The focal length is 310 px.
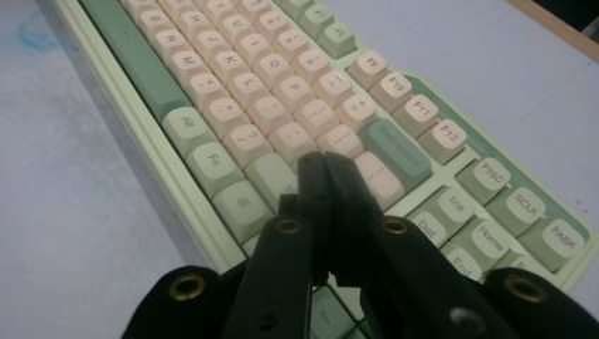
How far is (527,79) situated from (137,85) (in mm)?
297

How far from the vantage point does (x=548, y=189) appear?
154 millimetres

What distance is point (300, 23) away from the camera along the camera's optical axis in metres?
0.19

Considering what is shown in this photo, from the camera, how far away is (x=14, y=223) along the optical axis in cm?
13.0

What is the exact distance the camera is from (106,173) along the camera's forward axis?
149 millimetres

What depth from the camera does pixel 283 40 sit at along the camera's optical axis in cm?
17.2

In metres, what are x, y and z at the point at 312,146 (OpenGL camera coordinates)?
(0.007, 0.011, -0.145)

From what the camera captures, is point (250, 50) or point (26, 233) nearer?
point (26, 233)

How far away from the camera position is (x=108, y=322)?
118 mm

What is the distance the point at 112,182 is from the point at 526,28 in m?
0.38

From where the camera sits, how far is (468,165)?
0.509 ft

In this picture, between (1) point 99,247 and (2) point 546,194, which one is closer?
(1) point 99,247

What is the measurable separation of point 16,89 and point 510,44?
1.236ft

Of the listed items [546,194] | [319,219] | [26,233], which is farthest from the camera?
[546,194]

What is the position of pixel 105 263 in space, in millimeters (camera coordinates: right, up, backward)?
(-82, -40, -129)

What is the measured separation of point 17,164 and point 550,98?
36.1cm

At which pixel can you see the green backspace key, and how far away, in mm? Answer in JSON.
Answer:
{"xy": [396, 151], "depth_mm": 145}

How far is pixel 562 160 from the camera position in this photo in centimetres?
21.6
